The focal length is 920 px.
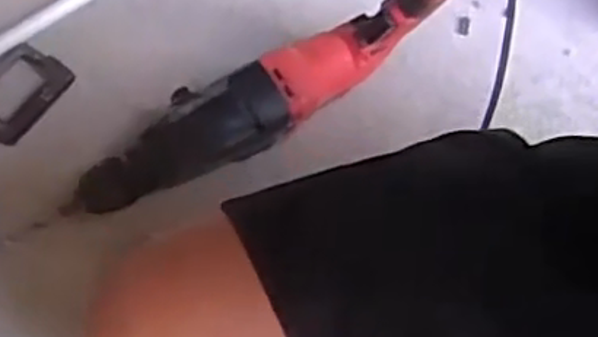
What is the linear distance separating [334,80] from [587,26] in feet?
1.021

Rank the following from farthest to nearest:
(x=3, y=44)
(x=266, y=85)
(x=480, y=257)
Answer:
(x=3, y=44)
(x=266, y=85)
(x=480, y=257)

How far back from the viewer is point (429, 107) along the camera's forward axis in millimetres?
963

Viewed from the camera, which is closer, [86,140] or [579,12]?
[86,140]

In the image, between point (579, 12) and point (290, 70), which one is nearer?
point (290, 70)

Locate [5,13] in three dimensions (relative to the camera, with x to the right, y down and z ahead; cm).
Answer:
(-33.1, -17.5, 100.8)

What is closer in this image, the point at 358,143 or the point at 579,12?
the point at 358,143

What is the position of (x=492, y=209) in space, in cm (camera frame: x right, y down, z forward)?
(10.4, 2.2, 51.3)

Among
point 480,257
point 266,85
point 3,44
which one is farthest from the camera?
point 3,44

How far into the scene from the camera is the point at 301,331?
18.87 inches

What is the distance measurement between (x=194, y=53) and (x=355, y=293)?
0.529 meters

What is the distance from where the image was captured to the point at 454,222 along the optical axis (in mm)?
513

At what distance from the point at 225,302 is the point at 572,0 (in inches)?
27.29

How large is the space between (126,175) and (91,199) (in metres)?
0.040

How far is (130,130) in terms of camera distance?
3.005 feet

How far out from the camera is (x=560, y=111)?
96.8 centimetres

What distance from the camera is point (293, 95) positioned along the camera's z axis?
86.6 cm

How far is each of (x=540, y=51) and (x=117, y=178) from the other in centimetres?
46.4

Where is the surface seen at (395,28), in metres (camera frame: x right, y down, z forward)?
(0.087, -0.127, 0.854)

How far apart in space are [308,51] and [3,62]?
322mm

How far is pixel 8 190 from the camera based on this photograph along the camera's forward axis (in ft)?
2.837

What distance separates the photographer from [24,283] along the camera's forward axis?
81.7 cm

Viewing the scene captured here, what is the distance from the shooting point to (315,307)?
0.484 meters
